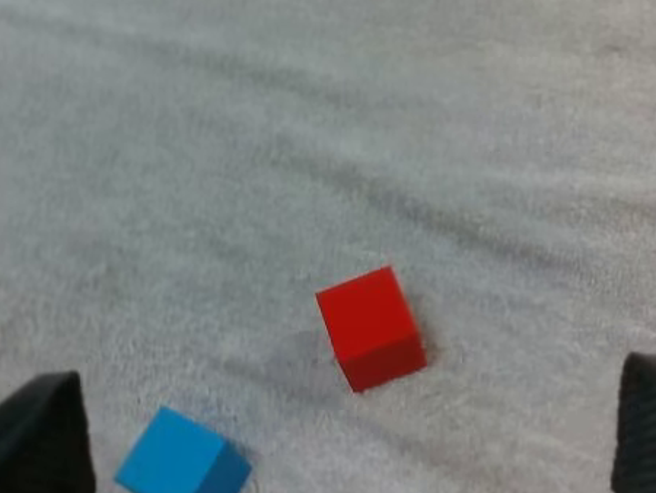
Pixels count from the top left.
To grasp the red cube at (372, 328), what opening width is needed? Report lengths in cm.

3.9cm

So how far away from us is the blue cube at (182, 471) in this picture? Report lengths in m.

0.383m

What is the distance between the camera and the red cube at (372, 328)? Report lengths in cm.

40.1cm

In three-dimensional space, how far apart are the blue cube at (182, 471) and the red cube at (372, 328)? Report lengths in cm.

10.4cm

